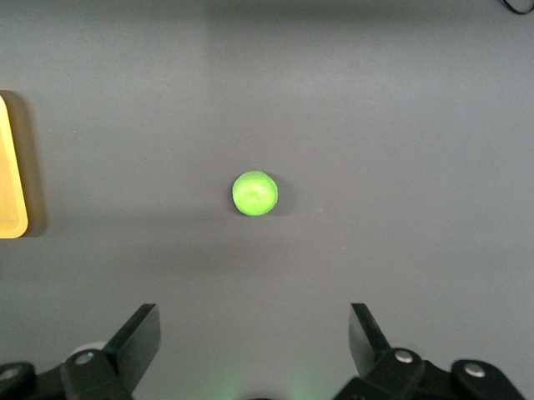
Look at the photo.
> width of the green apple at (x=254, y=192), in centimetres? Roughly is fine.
~7 cm
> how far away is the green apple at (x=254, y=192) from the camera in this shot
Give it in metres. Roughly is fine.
~0.50 m
